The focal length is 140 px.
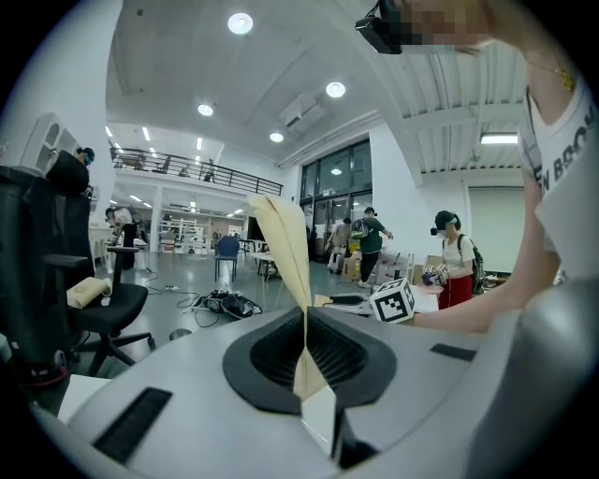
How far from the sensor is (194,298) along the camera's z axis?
57.10 inches

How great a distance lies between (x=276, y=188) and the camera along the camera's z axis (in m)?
6.895

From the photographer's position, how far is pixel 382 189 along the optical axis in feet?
11.289

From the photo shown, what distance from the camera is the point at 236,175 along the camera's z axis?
5566mm

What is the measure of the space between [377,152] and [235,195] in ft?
17.673

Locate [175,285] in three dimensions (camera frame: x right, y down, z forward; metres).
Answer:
(-1.929, 0.739, 1.685)

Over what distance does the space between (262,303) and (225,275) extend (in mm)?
1475

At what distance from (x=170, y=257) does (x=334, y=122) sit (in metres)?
7.262

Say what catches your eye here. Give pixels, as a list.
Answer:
- headset [435, 231]
- black office chair [65, 281]

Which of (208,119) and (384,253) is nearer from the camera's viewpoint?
(384,253)

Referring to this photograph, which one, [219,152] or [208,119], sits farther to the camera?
[219,152]

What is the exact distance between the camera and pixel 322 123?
4546 millimetres

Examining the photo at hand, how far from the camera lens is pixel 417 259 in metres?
2.722

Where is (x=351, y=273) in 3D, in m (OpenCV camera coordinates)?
(1.240, 0.894, 3.352)

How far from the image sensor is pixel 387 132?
320.7cm

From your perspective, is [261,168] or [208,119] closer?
[208,119]

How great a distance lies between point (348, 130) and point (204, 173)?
5761 mm

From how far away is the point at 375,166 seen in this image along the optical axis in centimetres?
356.3
